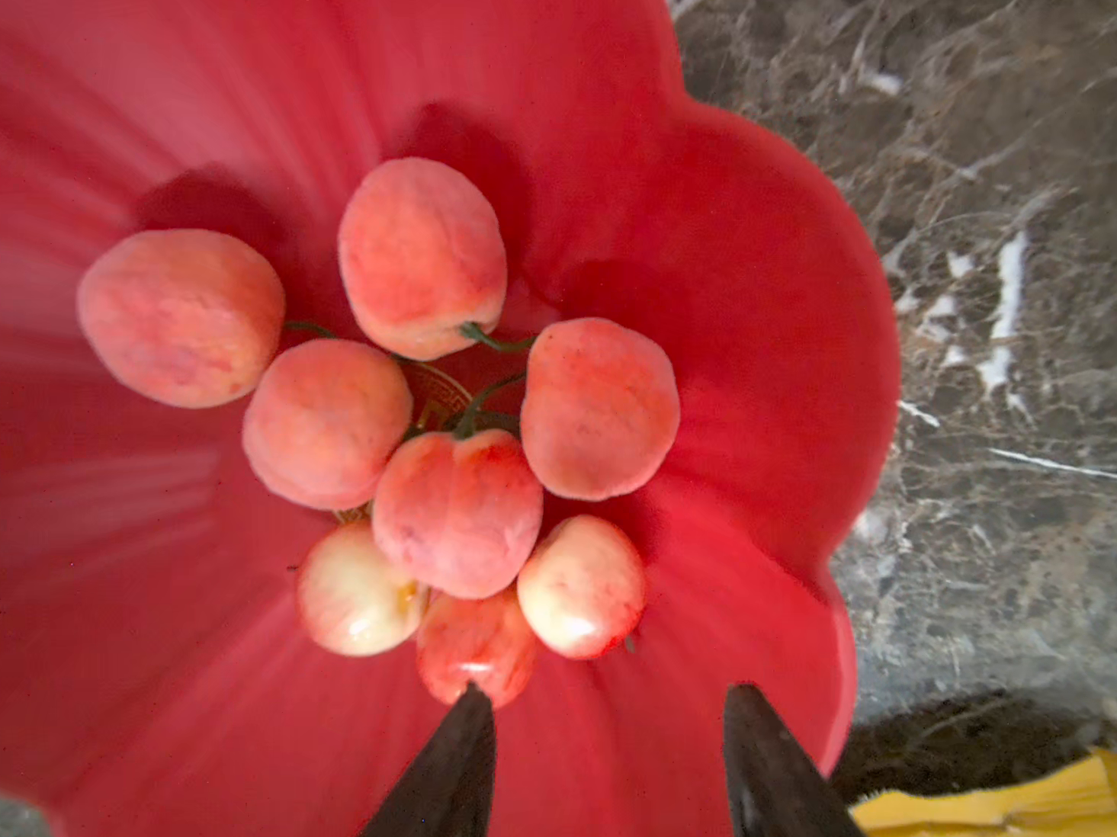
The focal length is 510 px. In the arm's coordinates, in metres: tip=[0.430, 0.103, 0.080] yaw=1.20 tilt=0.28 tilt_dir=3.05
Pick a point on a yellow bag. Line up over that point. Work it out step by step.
Yellow bag: at (1028, 825)
Spot straight below the gripper: (623, 608)
Offset right in the picture ≈ 0.121 m
Offset up in the picture ≈ -0.070 m
Picture right, in the arm's axes = (cos(yaw), sin(yaw)) = (cos(1.20), sin(1.20)) = (0.362, 0.932)
Picture up, in the arm's axes = (-sin(yaw), cos(yaw)) = (-0.932, 0.362)
Move = offset right · picture right + offset up · picture up = 0.121 · (0.362, 0.932) + (-0.070) · (-0.932, 0.362) = (0.109, 0.087) m
Goal = tip + move = (0.430, 0.103) + (0.109, 0.087) = (0.539, 0.190) m
Length of the move = √(0.109² + 0.087²) = 0.139 m
Lined up before the move (within 0.02 m)? 0.139 ≥ 0.02, so no
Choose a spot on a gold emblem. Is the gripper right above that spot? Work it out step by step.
Gold emblem: at (437, 391)
Spot straight below the gripper: (623, 608)
Offset right in the picture ≈ -0.058 m
Offset up in the picture ≈ 0.047 m
Picture right, in the arm's axes = (cos(yaw), sin(yaw)) = (cos(1.20), sin(1.20)) = (0.362, 0.932)
Picture up, in the arm's axes = (-sin(yaw), cos(yaw)) = (-0.932, 0.362)
Move = offset right · picture right + offset up · picture up = -0.058 · (0.362, 0.932) + 0.047 · (-0.932, 0.362) = (-0.065, -0.037) m
Goal = tip + move = (0.430, 0.103) + (-0.065, -0.037) = (0.365, 0.066) m
Length of the move = √((-0.065)² + (-0.037)²) = 0.075 m
Lined up (within 0.02 m)? 0.075 ≥ 0.02, so no
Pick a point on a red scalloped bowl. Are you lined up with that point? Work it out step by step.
Red scalloped bowl: at (117, 684)
Spot straight below the gripper: (623, 608)
Offset right in the picture ≈ -0.150 m
Offset up in the picture ≈ -0.031 m
Picture right, in the arm's axes = (cos(yaw), sin(yaw)) = (cos(1.20), sin(1.20)) = (0.362, 0.932)
Picture up, in the arm's axes = (-sin(yaw), cos(yaw)) = (-0.932, 0.362)
Move = offset right · picture right + offset up · picture up = -0.150 · (0.362, 0.932) + (-0.031) · (-0.932, 0.362) = (-0.025, -0.151) m
Goal = tip + move = (0.430, 0.103) + (-0.025, -0.151) = (0.405, -0.048) m
Length of the move = √((-0.025)² + (-0.151)²) = 0.153 m
Lined up (within 0.02 m)? 0.153 ≥ 0.02, so no
